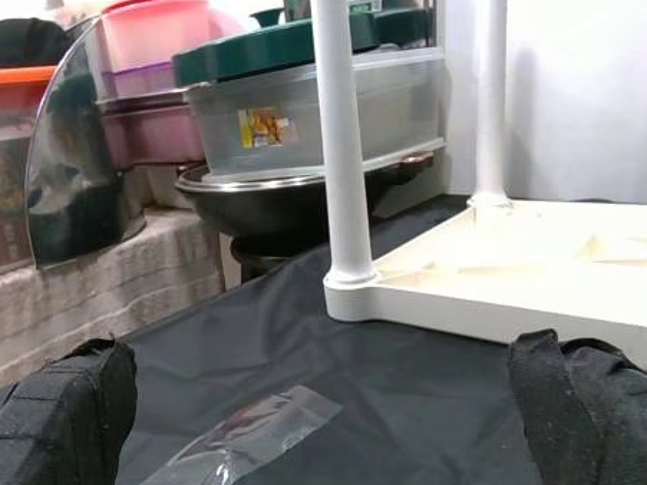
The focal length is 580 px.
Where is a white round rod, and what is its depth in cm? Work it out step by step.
Pixel: (349, 228)
Edge pixels: (321, 120), (357, 118)
Apparent span = sqrt((357 - 321)^2 + (120 - 118)^2) = 36 px
Real span ≈ 3.0 cm
Depth = focal length * real span / apparent span = 580 * 3.0 / 36 = 48.3 cm
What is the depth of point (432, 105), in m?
0.911
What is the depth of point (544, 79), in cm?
83.3
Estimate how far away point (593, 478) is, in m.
0.077
